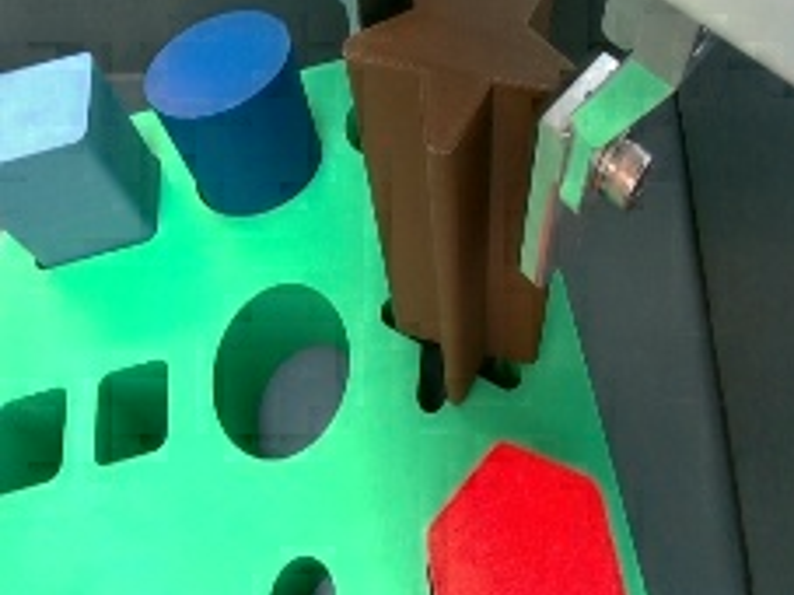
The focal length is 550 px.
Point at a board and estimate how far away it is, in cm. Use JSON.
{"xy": [211, 537], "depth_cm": 18.7}
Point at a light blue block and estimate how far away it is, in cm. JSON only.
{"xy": [50, 152], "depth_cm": 18.7}
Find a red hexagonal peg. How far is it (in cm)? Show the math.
Pixel: (529, 572)
Opposite edges: (431, 593), (621, 565)
Apparent span = √((621 - 431)² + (593 - 565)²) = 192 px
Physical span ≈ 4.6 cm
Depth = focal length × physical span / apparent span = 550 × 4.6 / 192 = 13.2 cm
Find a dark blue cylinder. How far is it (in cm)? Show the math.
Pixel: (232, 99)
Opposite edges: (175, 145), (300, 83)
Apparent span = √((300 - 175)² + (145 - 83)²) = 140 px
Physical span ≈ 4.8 cm
Depth = focal length × physical span / apparent span = 550 × 4.8 / 140 = 18.9 cm
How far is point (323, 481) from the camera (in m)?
0.192
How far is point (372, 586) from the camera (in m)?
0.179
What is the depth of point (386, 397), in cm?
20.2
